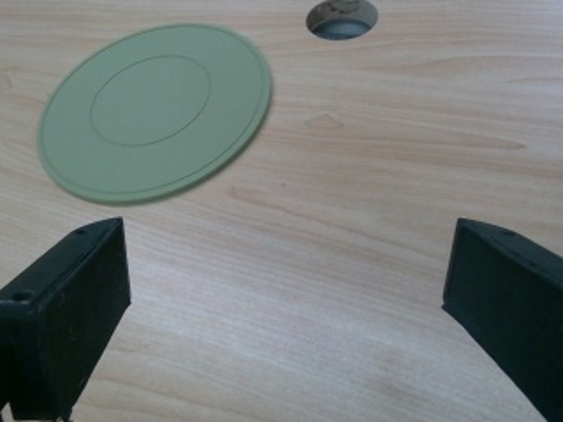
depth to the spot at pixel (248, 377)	16.0 centimeters
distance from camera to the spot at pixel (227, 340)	16.8 centimeters
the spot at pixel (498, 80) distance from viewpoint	22.8 centimeters
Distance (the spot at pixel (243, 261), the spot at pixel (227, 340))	3.8 centimeters
